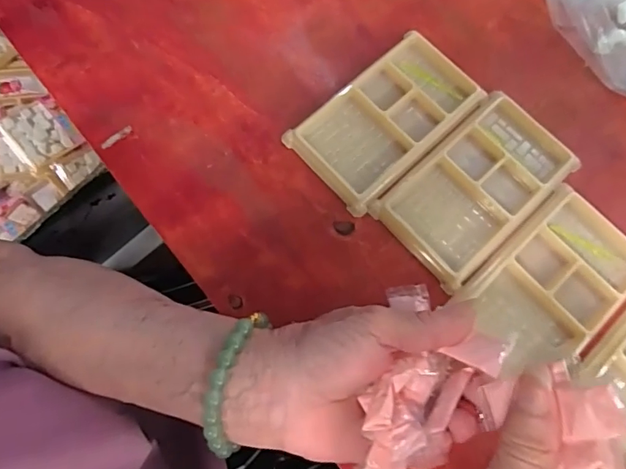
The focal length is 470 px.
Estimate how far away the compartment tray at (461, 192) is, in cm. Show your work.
Endpoints: (411, 252), (539, 124)
Real span ≈ 12.8 cm
Span in the image = √((539 - 411)² + (252 - 124)²) = 181 px
Depth = focal length × real span / span in the image = 470 × 12.8 / 181 = 33.2 cm
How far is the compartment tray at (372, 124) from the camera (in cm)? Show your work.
Endpoints: (321, 179), (447, 58)
Real span ≈ 12.9 cm
Span in the image = √((447 - 321)² + (179 - 58)²) = 175 px
Depth = focal length × real span / span in the image = 470 × 12.9 / 175 = 34.6 cm
